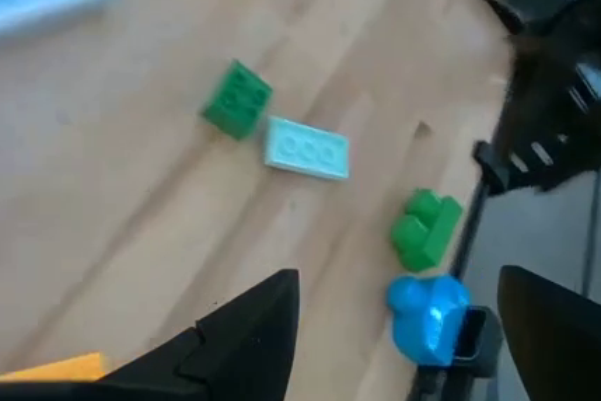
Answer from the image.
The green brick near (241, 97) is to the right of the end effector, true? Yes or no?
No
